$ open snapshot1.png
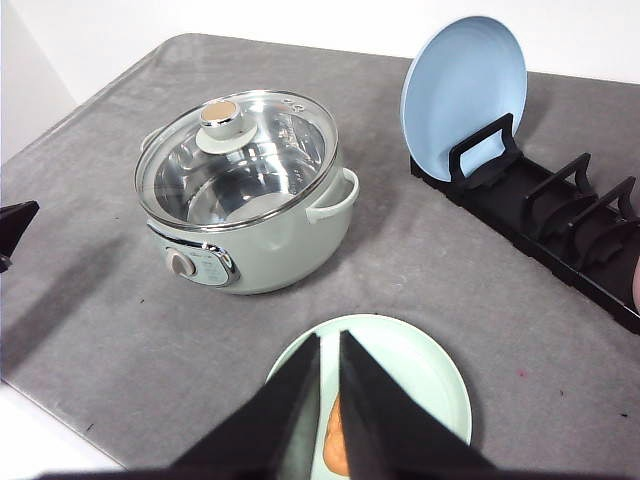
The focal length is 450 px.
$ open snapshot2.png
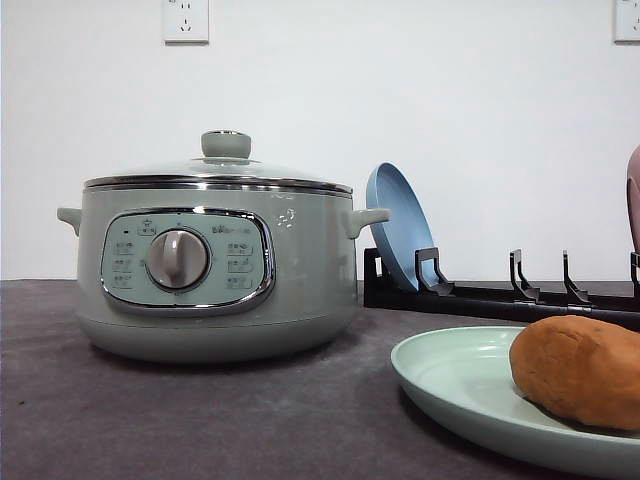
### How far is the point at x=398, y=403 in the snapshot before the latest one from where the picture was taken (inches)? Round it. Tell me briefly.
That's 3 in.

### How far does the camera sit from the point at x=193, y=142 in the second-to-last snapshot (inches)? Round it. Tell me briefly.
It's roughly 23 in from the lens.

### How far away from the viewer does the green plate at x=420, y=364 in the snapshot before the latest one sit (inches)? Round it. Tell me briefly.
18 in, roughly.

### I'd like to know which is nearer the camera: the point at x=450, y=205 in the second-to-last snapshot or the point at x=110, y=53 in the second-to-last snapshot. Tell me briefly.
The point at x=450, y=205 in the second-to-last snapshot is closer to the camera.

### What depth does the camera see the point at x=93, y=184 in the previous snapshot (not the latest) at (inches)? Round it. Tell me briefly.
Somewhere near 30 in.

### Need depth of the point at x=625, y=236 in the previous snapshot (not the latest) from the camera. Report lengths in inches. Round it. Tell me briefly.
Depth: 20 in.

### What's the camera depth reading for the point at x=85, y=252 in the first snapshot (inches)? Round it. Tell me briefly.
26 in.

